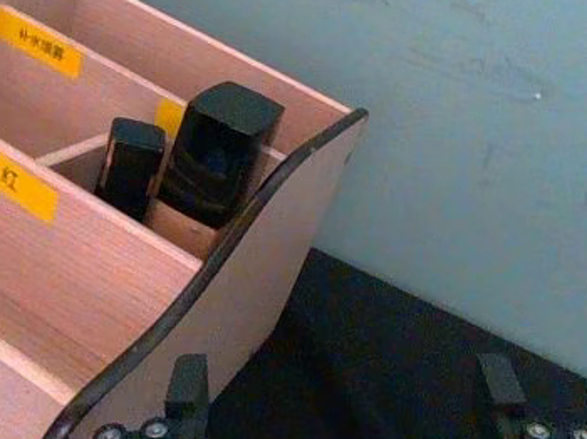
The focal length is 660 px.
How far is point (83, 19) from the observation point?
338 mm

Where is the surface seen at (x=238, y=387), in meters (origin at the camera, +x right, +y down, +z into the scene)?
(-0.026, 0.079, 0.321)

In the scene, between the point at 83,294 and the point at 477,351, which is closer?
the point at 83,294

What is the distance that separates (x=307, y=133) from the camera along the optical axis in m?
0.306

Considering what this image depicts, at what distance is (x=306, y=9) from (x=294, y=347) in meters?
0.198

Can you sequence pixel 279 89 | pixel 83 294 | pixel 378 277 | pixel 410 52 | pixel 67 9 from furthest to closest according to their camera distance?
pixel 378 277
pixel 410 52
pixel 67 9
pixel 279 89
pixel 83 294

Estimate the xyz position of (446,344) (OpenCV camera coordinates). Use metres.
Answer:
(0.094, 0.076, 0.409)

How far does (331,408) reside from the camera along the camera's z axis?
1.088ft

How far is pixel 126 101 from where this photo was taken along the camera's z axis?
0.280m

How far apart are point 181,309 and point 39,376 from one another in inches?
1.66

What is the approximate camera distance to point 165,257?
220 millimetres

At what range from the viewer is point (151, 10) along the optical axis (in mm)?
322

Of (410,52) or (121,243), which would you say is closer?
(121,243)

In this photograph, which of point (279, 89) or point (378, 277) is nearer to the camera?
point (279, 89)

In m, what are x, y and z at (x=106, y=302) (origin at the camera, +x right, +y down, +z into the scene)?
(-0.066, 0.029, 0.240)

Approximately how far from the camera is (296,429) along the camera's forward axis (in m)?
0.312

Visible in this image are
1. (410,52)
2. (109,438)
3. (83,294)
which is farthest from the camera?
(410,52)

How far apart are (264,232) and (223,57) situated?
0.375 ft

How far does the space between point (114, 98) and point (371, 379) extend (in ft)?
0.647

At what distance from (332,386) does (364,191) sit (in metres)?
0.137

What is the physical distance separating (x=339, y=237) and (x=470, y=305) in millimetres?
98

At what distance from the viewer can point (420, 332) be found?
40.9cm

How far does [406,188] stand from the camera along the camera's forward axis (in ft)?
1.378
